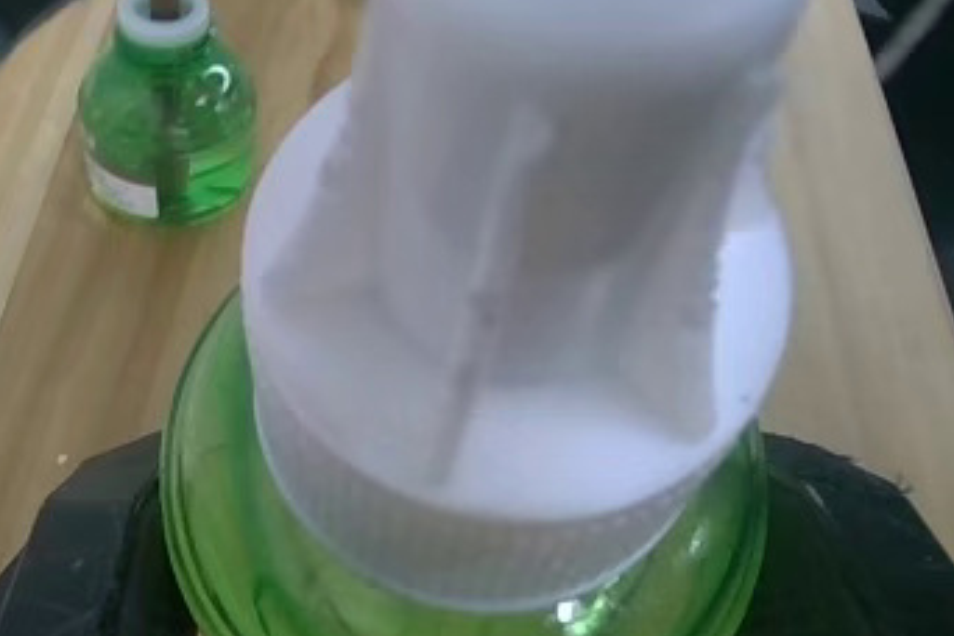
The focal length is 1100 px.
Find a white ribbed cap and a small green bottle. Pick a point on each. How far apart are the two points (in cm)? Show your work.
White ribbed cap: pixel (428, 428), depth: about 5.7 cm
Small green bottle: pixel (168, 101), depth: about 25.1 cm
Gap in the image plane: about 7.7 cm
Depth gap = 25.1 - 5.7 = 19.4 cm
Total distance = sqrt(gap in the image plane^2 + depth gap^2) = sqrt(7.7^2 + 19.4^2) = 20.9 cm
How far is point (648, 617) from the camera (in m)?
0.071
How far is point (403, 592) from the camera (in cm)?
6.7
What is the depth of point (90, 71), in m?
0.259
